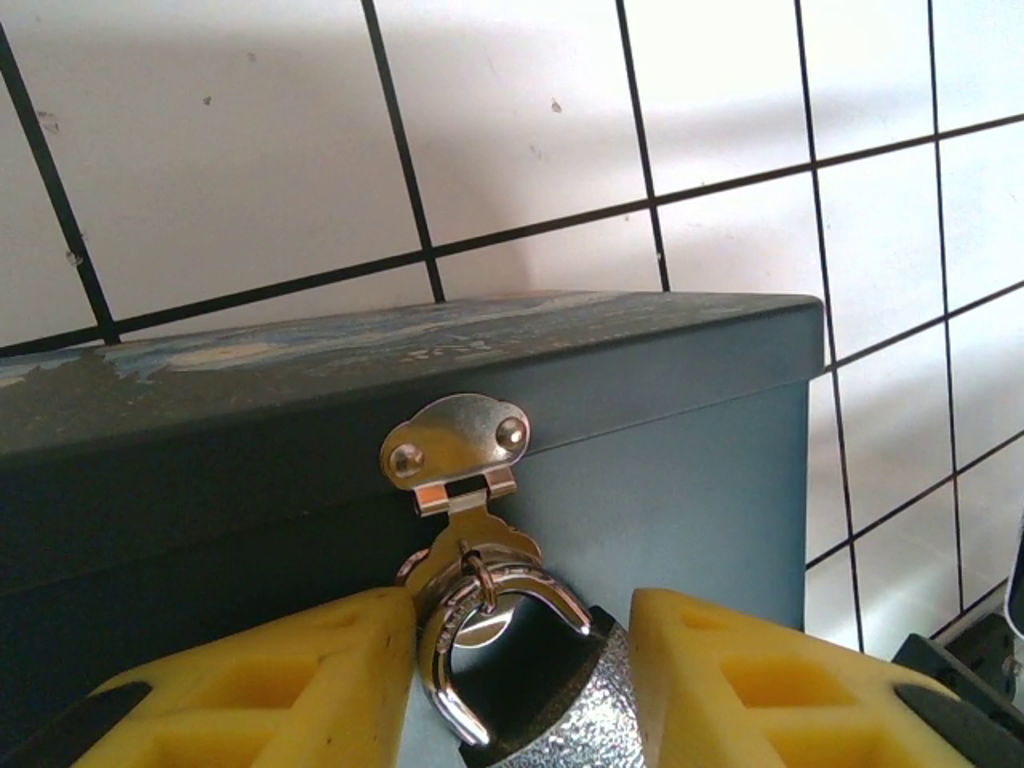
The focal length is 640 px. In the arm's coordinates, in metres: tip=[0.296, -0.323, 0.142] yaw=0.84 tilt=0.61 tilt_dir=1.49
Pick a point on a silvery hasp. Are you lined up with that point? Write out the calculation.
Silvery hasp: pixel (458, 444)
Where the gripper would land if it went straight down: (510, 611)
Offset right in the picture: about -0.008 m
Offset up in the picture: about 0.027 m
Picture right, in the arm's axes = (cos(yaw), sin(yaw)) = (cos(0.84), sin(0.84)) = (0.667, 0.745)
Picture up, in the arm's axes = (-sin(yaw), cos(yaw)) = (-0.745, 0.667)
Move = offset right * picture right + offset up * picture up = -0.008 * (0.667, 0.745) + 0.027 * (-0.745, 0.667) = (-0.025, 0.012) m
New position = tip + move = (0.296, -0.323) + (-0.025, 0.012) = (0.271, -0.311) m
Distance to move = sqrt((-0.025)^2 + 0.012^2) = 0.028 m
Lined up (within 0.02 m)? 0.028 >= 0.02, so no
